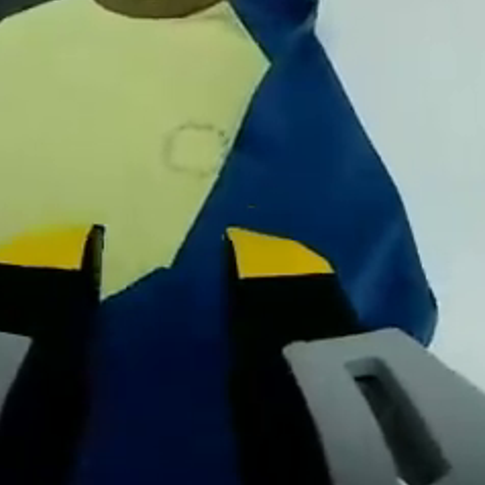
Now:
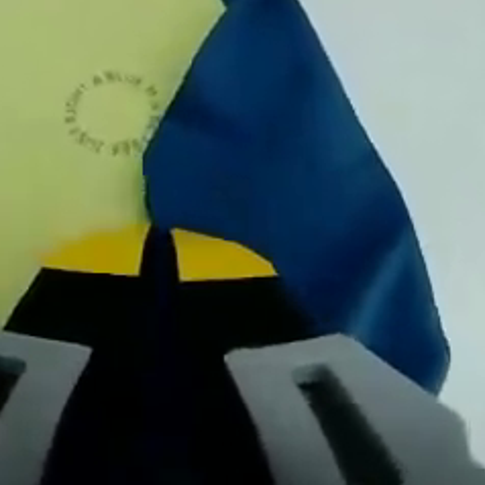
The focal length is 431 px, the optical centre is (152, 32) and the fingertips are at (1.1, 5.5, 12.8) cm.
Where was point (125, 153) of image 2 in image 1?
[203, 179]
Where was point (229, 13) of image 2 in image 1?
[273, 67]
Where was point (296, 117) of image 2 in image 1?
[320, 140]
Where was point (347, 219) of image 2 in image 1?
[354, 210]
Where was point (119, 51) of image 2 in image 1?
[193, 106]
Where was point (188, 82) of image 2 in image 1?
[246, 124]
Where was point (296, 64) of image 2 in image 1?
[324, 102]
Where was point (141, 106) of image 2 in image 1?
[214, 146]
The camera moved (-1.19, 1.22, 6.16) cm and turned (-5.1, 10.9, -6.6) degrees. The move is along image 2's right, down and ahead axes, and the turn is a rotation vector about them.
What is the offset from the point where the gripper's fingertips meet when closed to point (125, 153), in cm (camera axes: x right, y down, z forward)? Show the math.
Same point in image 1: (203, 179)
Lens distortion: too large to triangulate
Estimated depth ≈ 13.9 cm
Right of the camera = (x - centre x) * depth / focal length = (125 - 152) * 13.9 / 431 = -0.9 cm
Down from the camera = (y - centre y) * depth / focal length = (153 - 32) * 13.9 / 431 = 3.9 cm
Offset = (right, down, depth) - fingertips = (-0.9, 3.9, 13.9) - (1.1, 5.5, 12.8) = (-2.0, -1.6, 1.1) cm
Between the fingers? maybe
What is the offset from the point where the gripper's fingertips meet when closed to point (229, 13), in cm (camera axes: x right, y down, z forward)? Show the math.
Same point in image 1: (273, 67)
Lens distortion: too large to triangulate
Estimated depth ≈ 16.4 cm
Right of the camera = (x - centre x) * depth / focal length = (229 - 152) * 16.4 / 431 = 2.9 cm
Down from the camera = (y - centre y) * depth / focal length = (13 - 32) * 16.4 / 431 = -0.7 cm
Offset = (right, down, depth) - fingertips = (2.9, -0.7, 16.4) - (1.1, 5.5, 12.8) = (1.8, -6.2, 3.6) cm
Between the fingers? no
